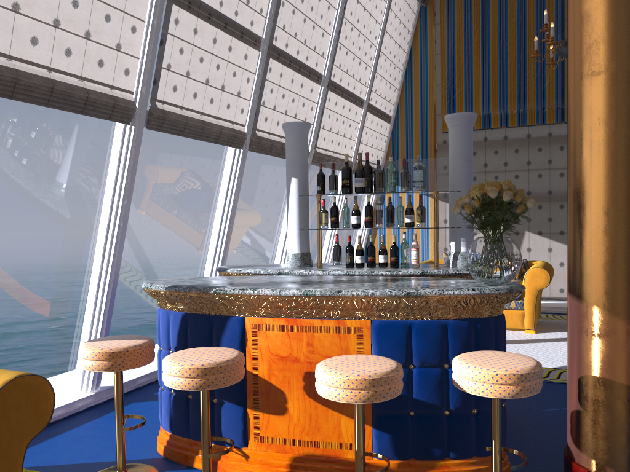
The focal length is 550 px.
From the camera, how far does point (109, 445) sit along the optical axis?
11.5ft

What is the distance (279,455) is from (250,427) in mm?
221

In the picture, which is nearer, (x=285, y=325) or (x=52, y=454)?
(x=285, y=325)

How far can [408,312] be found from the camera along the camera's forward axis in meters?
2.83

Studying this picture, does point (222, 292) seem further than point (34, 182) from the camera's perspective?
No

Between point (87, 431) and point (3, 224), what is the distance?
2066 centimetres

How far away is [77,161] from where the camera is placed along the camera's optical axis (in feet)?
76.2

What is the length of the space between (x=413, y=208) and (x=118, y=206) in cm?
223

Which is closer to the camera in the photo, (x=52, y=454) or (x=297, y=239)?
(x=52, y=454)

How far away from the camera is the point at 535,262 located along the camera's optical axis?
7383 mm

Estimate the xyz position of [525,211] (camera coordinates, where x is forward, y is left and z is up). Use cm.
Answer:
(287, -104, 16)

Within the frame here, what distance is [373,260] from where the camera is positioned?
4.04 metres

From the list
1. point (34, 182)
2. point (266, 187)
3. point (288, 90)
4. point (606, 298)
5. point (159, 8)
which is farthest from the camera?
point (266, 187)

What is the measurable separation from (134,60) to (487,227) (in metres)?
2.72

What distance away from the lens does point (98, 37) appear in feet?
11.7

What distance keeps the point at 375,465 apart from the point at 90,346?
162 cm

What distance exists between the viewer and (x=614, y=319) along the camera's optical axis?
8.52 feet

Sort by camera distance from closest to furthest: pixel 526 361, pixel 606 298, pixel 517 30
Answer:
pixel 526 361, pixel 606 298, pixel 517 30

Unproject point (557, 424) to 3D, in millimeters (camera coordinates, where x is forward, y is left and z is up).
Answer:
(3760, -1592, -1259)

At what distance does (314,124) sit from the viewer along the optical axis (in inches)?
265

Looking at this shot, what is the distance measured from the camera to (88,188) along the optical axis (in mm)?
23439

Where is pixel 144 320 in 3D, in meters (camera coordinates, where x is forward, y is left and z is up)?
(25.61, 8.53, -3.70)

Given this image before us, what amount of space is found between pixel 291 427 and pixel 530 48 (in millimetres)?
7537
